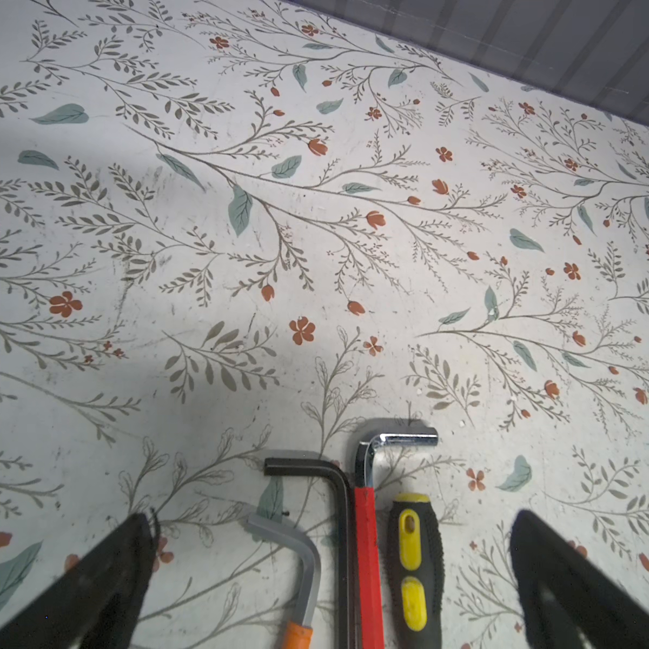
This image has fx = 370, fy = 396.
**Question:** If the camera were centred on the orange-sleeved hex key at 305,567 and should pan to centre the yellow-and-black screwdriver at 415,561, which pan direction would be an error, right or left?
[A] left
[B] right
**Answer:** [A]

**Question:** Going left to right through the image, is the yellow-and-black screwdriver at 415,561 the first of the orange-sleeved hex key at 305,567 and the yellow-and-black screwdriver at 415,561 you would count?
[A] yes
[B] no
**Answer:** [B]

